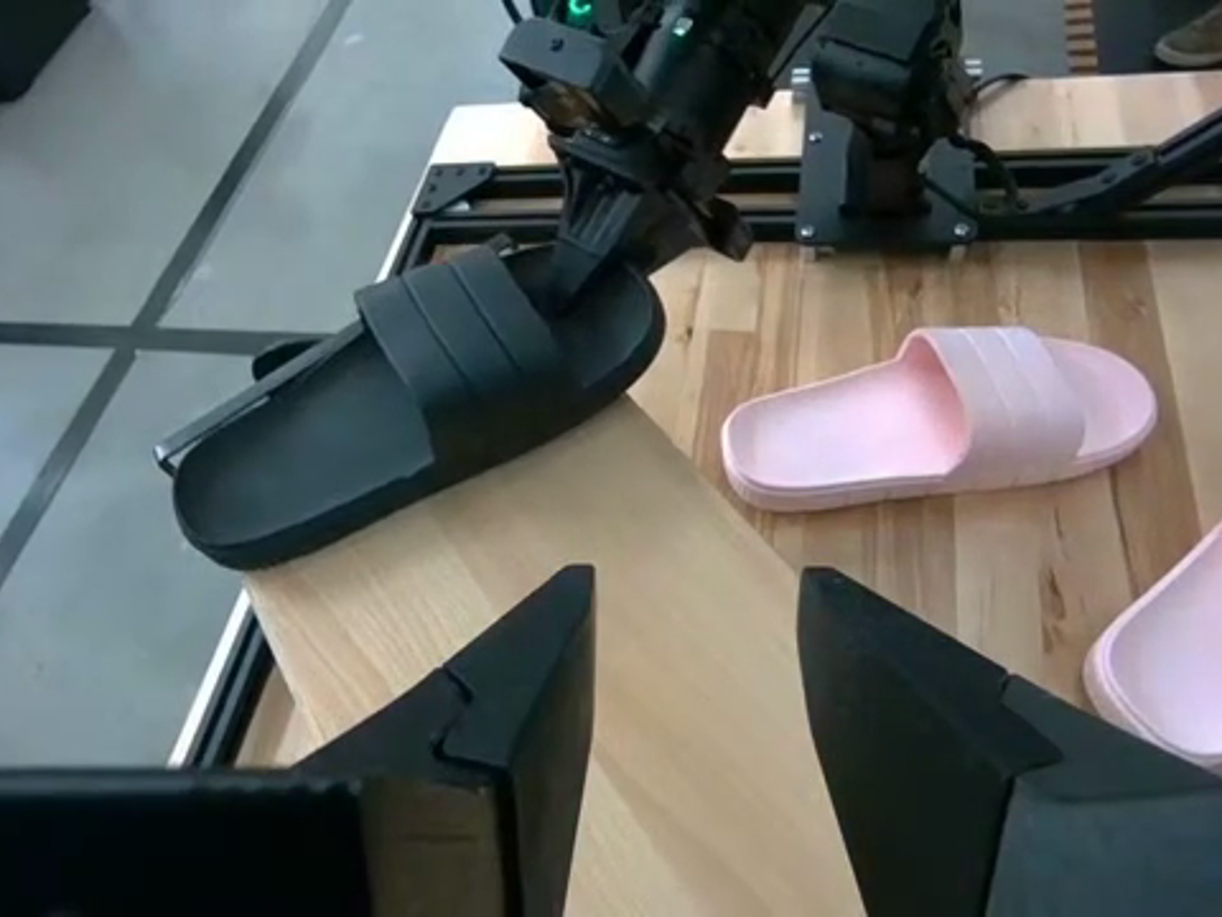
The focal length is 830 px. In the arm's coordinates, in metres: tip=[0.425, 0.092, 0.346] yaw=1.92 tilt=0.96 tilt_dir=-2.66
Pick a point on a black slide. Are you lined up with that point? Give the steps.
Black slide: at (390, 408)
Going straight down, the gripper lands at: (785, 862)
Gap right in the picture ~ -0.156 m
Gap up in the picture ~ 0.188 m
Picture right, in the arm's axes = (cos(yaw), sin(yaw)) = (cos(1.92), sin(1.92)) = (-0.342, 0.940)
Picture up, in the arm's axes = (-sin(yaw), cos(yaw)) = (-0.940, -0.342)
Move = gap right * picture right + gap up * picture up = -0.156 * (-0.342, 0.940) + 0.188 * (-0.940, -0.342) = (-0.123, -0.211) m
Goal = tip + move = (0.425, 0.092) + (-0.123, -0.211) = (0.302, -0.119) m
Length of the move = sqrt((-0.123)**2 + (-0.211)**2) = 0.244 m
Lined up (within 0.02 m)? 0.244 >= 0.02, so no
